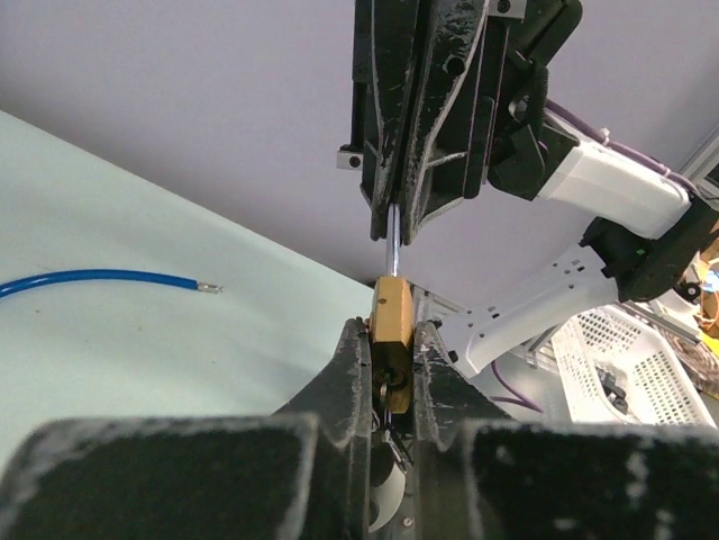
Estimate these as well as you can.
Q1. Which is at less depth: the spot at (688,335) or the spot at (252,269)?
A1. The spot at (252,269)

Q2. How far back from the lens is the spot at (312,370)?
A2. ~25.2 inches

Q3. How far back from the lens is the spot at (536,288)?
A3. ~19.9 inches

Q4. Compare the spot at (442,281) with the spot at (662,138): which one is closer to the camera?
A4. The spot at (662,138)

Q5. If I'm looking through this camera, how far away is the spot at (487,476)?
A5. ~1.2 inches

